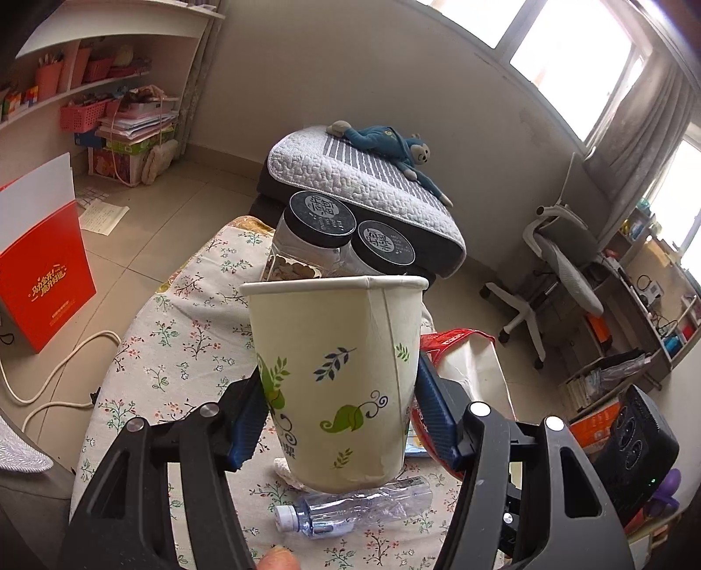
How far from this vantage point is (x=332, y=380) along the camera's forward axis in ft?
0.243

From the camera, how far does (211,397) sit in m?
0.270

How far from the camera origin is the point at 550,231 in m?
1.039

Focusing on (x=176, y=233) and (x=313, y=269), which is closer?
(x=313, y=269)

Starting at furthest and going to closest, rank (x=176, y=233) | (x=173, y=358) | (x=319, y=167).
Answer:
(x=176, y=233), (x=319, y=167), (x=173, y=358)

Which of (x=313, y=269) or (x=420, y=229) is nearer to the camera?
(x=313, y=269)

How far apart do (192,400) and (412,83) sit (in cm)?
123.8

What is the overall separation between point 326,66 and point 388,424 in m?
1.202

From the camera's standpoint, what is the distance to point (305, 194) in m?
0.336

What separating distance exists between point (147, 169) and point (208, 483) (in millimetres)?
1169

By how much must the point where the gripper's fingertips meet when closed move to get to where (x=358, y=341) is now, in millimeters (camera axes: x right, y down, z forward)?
(4, -21, -58)

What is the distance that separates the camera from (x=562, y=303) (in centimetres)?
129.0

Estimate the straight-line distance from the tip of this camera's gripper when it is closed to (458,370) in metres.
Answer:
0.087

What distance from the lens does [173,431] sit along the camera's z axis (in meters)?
0.062

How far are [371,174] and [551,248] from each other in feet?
3.105

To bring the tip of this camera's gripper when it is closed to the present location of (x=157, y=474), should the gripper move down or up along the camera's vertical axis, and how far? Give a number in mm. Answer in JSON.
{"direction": "down", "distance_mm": 18}

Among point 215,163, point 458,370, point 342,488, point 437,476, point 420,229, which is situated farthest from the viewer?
point 215,163

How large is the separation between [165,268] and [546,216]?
157.9 centimetres

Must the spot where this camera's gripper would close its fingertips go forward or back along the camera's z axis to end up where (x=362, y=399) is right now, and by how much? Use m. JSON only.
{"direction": "back", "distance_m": 0.055}

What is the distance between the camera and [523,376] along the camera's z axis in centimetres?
104.1

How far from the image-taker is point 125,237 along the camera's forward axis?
62.9 centimetres

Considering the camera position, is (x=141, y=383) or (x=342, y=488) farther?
(x=141, y=383)

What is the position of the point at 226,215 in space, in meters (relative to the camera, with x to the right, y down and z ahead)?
(-0.435, -0.273, 0.901)

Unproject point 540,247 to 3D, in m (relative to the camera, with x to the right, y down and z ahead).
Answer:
(0.939, -0.208, 1.040)

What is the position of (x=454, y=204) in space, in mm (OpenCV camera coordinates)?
(550, -432, 1238)

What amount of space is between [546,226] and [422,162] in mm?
757

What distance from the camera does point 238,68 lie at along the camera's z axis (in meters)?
0.789
